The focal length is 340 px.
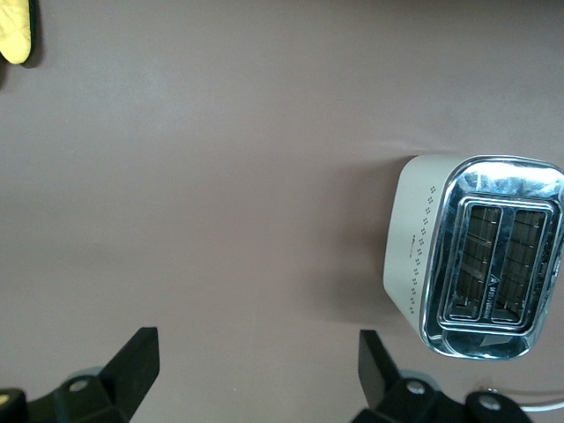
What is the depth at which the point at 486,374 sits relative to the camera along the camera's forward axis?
0.620 meters

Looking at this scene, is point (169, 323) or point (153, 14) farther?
point (169, 323)

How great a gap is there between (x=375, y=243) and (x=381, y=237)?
0.044 feet

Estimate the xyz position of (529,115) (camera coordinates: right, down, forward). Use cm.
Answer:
(39.0, -15.5, 53.7)

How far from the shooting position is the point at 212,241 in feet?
1.861

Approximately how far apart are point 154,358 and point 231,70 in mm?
466

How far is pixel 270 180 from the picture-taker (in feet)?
1.806

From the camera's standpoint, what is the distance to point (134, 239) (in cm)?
56.5

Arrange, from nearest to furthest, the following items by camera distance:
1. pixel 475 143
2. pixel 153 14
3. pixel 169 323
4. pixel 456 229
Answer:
pixel 456 229 < pixel 153 14 < pixel 475 143 < pixel 169 323

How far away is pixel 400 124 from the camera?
53.7 centimetres

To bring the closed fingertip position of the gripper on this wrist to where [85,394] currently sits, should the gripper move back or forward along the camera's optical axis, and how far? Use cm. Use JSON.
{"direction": "back", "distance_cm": 6.3}

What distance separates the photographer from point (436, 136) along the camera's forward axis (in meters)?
0.541

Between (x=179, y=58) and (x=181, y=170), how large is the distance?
0.170 meters

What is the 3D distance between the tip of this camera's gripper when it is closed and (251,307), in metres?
0.440

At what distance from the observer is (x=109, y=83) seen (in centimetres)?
52.1

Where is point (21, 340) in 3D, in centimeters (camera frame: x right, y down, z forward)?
(-46.2, 22.4, 59.4)

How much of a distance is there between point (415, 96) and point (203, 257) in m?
0.429

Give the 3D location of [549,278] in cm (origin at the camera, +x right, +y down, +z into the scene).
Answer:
(31.4, 7.7, 40.0)

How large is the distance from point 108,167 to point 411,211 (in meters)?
0.467

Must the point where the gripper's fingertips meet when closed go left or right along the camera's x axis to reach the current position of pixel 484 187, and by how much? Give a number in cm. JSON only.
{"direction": "right", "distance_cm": 23.3}

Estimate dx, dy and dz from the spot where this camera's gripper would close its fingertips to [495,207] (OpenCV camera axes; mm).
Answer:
(248, -66, 216)

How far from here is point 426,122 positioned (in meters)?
0.537

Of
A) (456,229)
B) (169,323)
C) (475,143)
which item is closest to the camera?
(456,229)

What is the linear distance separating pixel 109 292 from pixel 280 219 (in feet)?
1.047

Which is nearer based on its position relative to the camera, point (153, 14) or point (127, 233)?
point (153, 14)

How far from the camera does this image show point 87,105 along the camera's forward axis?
0.526 m

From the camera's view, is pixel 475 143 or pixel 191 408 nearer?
pixel 475 143
